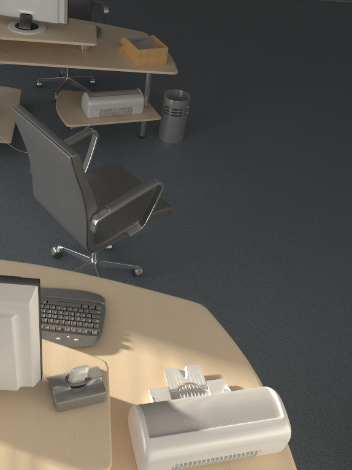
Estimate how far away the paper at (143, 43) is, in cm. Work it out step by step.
Edges: (128, 38), (158, 47)
Actual span ≈ 21.9 cm
Span in the image = √((158 - 128)² + (47 - 38)²) = 31 px
Focal length ≈ 540 px
Depth = focal length × actual span / span in the image = 540 × 21.9 / 31 = 381.5 cm
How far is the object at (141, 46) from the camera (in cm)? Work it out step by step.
Edges: (123, 44), (167, 47)
Actual span ≈ 30.7 cm
Span in the image = √((167 - 123)² + (47 - 44)²) = 44 px
Depth = focal length × actual span / span in the image = 540 × 30.7 / 44 = 376.8 cm
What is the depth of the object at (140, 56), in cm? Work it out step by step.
Edges: (118, 49), (167, 50)
Actual span ≈ 34.2 cm
Span in the image = √((167 - 118)² + (50 - 49)²) = 49 px
Depth = focal length × actual span / span in the image = 540 × 34.2 / 49 = 376.9 cm
